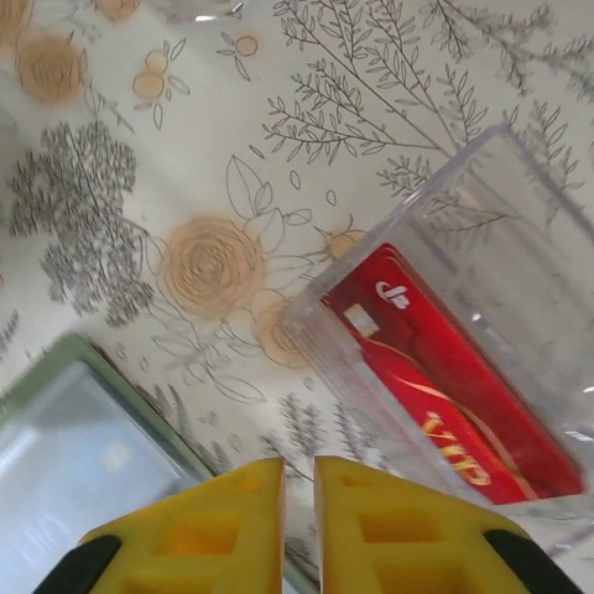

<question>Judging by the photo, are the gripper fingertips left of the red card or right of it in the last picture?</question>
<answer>left</answer>
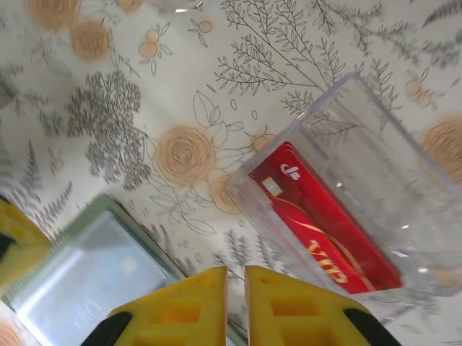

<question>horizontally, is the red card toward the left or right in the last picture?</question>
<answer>right</answer>
